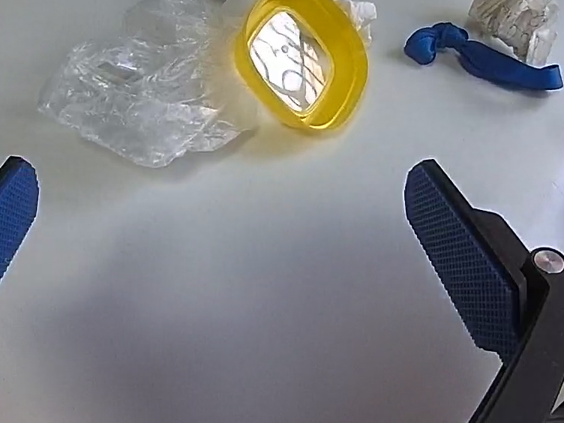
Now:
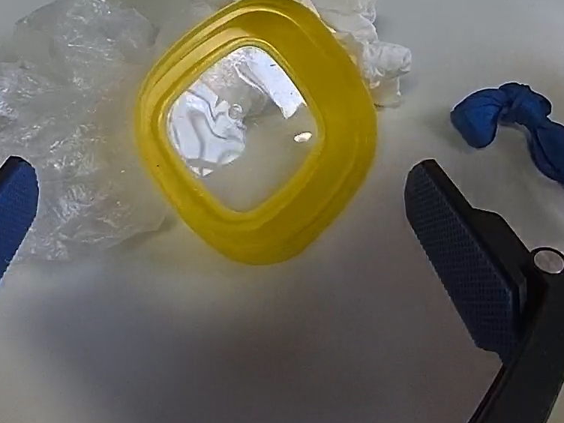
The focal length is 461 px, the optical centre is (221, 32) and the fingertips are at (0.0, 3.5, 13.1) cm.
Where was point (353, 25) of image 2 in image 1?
out of view
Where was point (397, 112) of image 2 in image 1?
[370, 50]
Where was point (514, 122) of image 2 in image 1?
[445, 47]
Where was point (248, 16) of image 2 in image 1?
out of view
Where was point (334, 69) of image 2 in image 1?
[335, 22]
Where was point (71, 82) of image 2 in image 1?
[180, 42]
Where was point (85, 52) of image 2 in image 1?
[189, 22]
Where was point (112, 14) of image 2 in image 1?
[193, 1]
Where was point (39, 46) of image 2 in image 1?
[149, 23]
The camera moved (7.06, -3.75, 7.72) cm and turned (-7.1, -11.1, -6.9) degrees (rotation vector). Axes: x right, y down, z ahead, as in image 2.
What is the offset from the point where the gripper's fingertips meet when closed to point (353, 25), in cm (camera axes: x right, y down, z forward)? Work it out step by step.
Match in image 1: out of view, so can't triangulate
Estimated depth ≈ 15.2 cm
Right of the camera ≈ 4.5 cm
Down from the camera ≈ -0.3 cm
Offset = (right, down, depth) - fingertips = (4.5, -0.3, 15.2) - (0.0, 3.5, 13.1) = (4.5, -3.8, 2.1) cm
Between the fingers? no
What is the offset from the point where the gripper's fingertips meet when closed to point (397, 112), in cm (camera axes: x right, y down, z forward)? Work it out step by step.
Match in image 1: (370, 50)
Lens distortion: large, but it has little effect on this depth
With the camera's turn undone = (370, 50) rotated by (7.1, 11.1, 6.9) degrees = (477, 17)
Shift in y = 17 - 112 = -95 px
Pixels from centre = 17 - 32 = -15 px
Depth = (focal length * move down - pixels from centre * move ahead) / shift = (461 * (-3.75) - (-15) * 7.72) / (-95) = (-1728.75 - (-115.8)) / (-95) = -1612.95 / (-95) = 17.0 cm
Right of the camera ≈ 6.8 cm
Down from the camera ≈ 3.1 cm
Offset = (right, down, depth) - fingertips = (6.8, 3.1, 17.0) - (0.0, 3.5, 13.1) = (6.8, -0.4, 3.9) cm
Between the fingers? no
